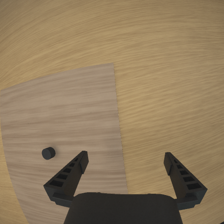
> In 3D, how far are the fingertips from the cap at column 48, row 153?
14 cm, roughly.
